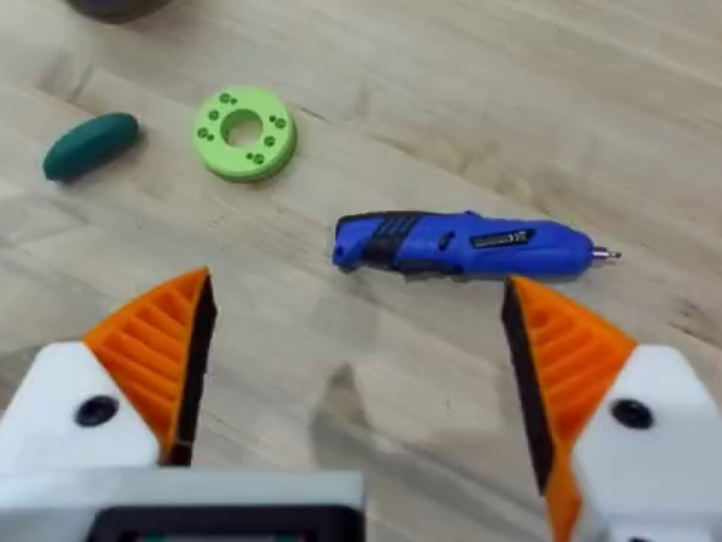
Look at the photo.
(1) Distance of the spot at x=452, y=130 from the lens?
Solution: I'd say 49.5 centimeters.
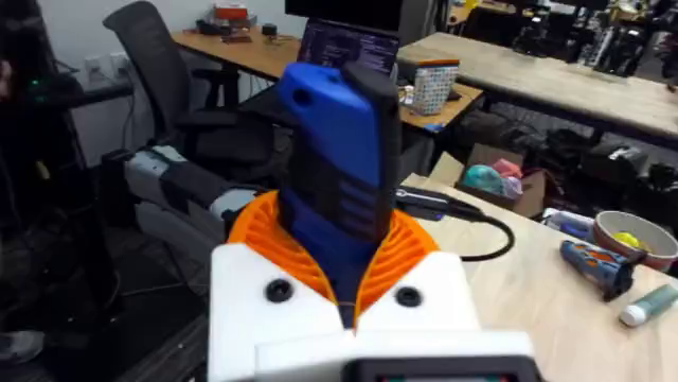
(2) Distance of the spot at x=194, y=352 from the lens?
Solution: I'd say 139.0 centimeters.
